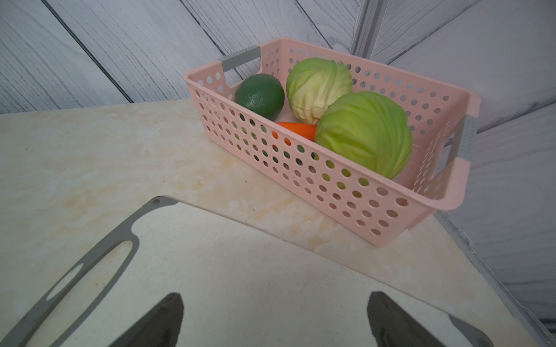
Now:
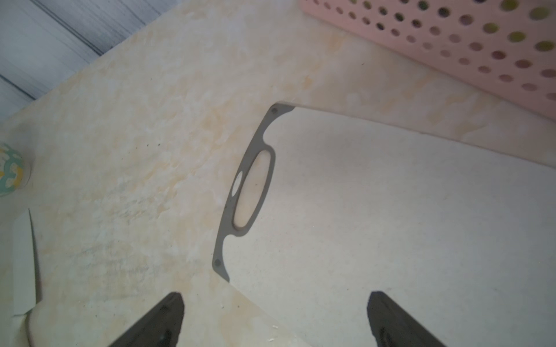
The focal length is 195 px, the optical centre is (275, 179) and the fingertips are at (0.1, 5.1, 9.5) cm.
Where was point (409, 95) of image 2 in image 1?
[277, 210]
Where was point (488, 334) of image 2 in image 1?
out of view
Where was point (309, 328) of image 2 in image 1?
out of view
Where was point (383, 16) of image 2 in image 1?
[256, 151]
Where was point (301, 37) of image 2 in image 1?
[202, 153]
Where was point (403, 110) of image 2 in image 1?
[272, 220]
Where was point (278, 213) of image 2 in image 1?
[108, 330]
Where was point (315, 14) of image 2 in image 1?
[216, 141]
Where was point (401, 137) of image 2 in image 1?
[269, 243]
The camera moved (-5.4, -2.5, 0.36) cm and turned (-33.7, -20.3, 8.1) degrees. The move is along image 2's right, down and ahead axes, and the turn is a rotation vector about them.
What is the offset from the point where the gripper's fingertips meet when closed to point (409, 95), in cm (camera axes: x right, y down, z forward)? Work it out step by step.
Match in image 1: (277, 210)
Lens distortion: small
Without the rotation = (277, 210) rotated by (33.7, 20.3, -8.1) degrees = (351, 80)
Shift in x = 351 - 409 = -58 px
Pixels from centre = 351 - 275 = 76 px
Depth = (focal length × move right - pixels from centre × move ahead) / shift = (195 × (-5.4) - 76 × 0.36) / (-58) = (-1053 - 27.36) / (-58) = -1080.36 / (-58) = 18.6 cm
Right of the camera ≈ 12.8 cm
Down from the camera ≈ -7.5 cm
Offset = (right, down, depth) - fingertips = (12.8, -7.5, 18.6) - (0.1, 5.1, 9.5) = (12.7, -12.6, 9.1) cm
Would closing now pinch that exact spot? no
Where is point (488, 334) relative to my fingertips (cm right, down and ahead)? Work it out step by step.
Match in image 1: out of view, so can't triangulate
Estimated depth ≈ 14.7 cm
Right of the camera ≈ 16.2 cm
Down from the camera ≈ 10.9 cm
Offset = (right, down, depth) - fingertips = (16.2, 10.9, 14.7) - (0.1, 5.1, 9.5) = (16.1, 5.8, 5.2) cm
Would closing now pinch that exact spot? no
